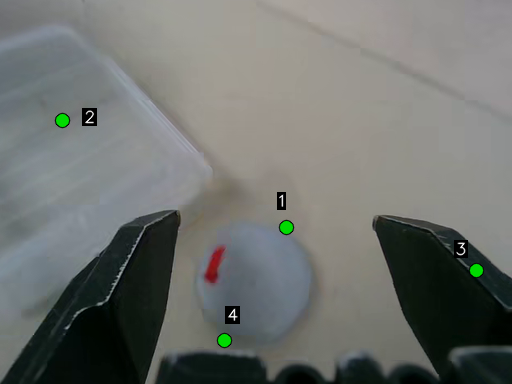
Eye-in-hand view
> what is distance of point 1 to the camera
0.161 m
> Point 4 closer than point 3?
Nope
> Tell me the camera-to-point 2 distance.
0.190 m
